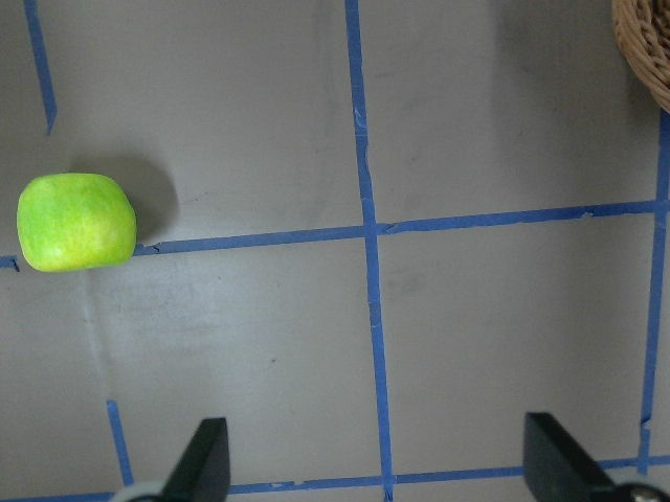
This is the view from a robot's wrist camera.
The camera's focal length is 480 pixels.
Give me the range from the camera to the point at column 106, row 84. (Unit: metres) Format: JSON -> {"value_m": 0.376}
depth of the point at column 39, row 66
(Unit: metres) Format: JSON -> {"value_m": 0.374}
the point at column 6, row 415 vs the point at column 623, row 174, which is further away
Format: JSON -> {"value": "point at column 6, row 415"}
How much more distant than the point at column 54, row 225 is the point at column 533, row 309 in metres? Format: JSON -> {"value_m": 0.070}
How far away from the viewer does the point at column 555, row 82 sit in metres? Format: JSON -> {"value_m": 0.370}
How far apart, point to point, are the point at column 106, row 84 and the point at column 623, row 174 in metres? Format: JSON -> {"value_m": 0.415}
